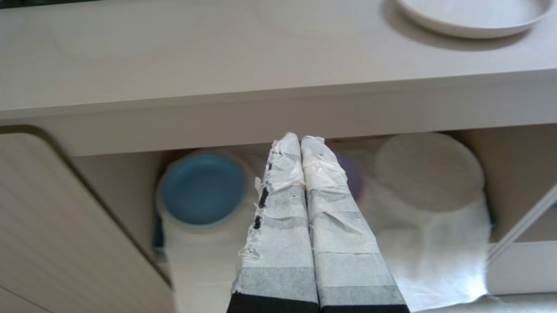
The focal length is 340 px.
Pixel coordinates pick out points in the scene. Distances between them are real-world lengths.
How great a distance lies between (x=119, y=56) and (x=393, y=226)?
642 mm

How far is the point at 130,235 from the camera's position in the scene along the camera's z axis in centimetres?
66.2

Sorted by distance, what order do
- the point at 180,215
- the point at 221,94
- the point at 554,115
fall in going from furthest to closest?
1. the point at 180,215
2. the point at 554,115
3. the point at 221,94

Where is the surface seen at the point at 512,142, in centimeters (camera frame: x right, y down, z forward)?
(49.0, -2.9, 72.0)

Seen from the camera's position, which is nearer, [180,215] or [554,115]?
[554,115]

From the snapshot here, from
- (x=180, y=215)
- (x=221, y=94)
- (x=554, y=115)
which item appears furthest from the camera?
(x=180, y=215)

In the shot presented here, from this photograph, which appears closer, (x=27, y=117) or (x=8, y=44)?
(x=27, y=117)

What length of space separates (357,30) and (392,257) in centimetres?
51.2

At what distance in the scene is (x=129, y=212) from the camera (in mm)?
666

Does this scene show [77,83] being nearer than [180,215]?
Yes

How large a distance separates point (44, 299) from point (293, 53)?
3.095 feet

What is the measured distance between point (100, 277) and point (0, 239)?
22.9 centimetres

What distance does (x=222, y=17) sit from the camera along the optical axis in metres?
0.521

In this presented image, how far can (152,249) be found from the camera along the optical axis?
756 millimetres

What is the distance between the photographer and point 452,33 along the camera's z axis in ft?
1.446

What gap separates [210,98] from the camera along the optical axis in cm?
40.7

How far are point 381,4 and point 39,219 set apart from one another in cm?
67.1

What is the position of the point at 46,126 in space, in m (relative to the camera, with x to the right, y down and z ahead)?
(-0.302, -0.040, 0.436)

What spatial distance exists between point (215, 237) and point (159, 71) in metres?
0.436

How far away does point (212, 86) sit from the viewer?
1.349ft

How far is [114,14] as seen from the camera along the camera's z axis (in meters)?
0.545

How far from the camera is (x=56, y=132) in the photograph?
1.456 feet

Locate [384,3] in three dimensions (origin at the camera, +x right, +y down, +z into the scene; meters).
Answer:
(0.159, -0.231, 0.523)
